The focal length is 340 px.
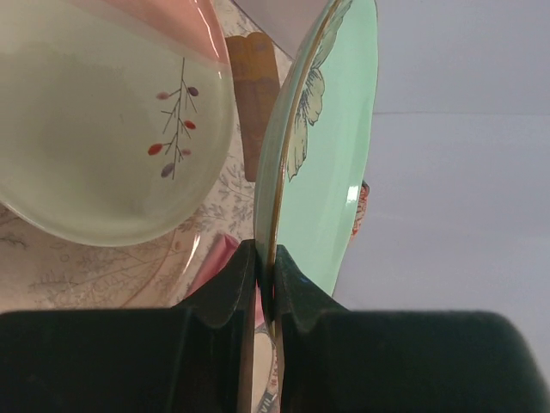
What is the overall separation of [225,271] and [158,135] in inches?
6.64

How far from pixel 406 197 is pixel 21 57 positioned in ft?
2.447

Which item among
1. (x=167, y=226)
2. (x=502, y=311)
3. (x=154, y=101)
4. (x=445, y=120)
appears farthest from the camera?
(x=445, y=120)

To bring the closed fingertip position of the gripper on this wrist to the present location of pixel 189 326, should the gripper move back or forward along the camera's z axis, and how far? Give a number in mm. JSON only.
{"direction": "back", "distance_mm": 110}

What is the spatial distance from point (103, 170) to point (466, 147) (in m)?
0.738

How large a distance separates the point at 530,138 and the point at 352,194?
2.059 feet

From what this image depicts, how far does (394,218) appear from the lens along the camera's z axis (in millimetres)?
775

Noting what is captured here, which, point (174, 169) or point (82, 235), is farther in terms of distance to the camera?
point (174, 169)

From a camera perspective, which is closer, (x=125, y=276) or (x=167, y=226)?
(x=167, y=226)

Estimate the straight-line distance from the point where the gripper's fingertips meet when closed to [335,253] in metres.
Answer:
0.113

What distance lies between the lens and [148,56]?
0.227m

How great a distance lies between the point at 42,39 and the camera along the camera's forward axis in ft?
0.555

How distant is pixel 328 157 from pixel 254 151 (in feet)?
0.523

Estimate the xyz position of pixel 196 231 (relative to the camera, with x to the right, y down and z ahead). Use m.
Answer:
(-0.082, 0.024, 0.384)

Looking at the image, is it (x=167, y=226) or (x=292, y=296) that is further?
(x=167, y=226)

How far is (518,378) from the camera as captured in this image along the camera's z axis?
1.17 inches

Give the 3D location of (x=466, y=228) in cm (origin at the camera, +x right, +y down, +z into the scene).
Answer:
(41.8, 4.0, 70.6)

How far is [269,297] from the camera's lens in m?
0.123

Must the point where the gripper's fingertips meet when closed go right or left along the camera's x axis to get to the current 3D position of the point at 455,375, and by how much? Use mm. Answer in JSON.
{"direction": "right", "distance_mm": 18}

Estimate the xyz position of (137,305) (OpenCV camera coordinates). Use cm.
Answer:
(-12.6, 9.3, 32.4)

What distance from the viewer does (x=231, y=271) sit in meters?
0.106

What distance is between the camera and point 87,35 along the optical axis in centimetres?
18.9

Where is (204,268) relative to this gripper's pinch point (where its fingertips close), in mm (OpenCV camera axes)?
(-73, 52, 249)

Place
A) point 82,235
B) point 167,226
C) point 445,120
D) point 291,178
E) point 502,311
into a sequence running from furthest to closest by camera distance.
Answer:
1. point 445,120
2. point 502,311
3. point 167,226
4. point 82,235
5. point 291,178

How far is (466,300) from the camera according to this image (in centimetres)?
69.8

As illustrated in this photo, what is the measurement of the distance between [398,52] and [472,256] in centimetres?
44.0

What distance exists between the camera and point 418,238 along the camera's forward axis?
0.750 meters
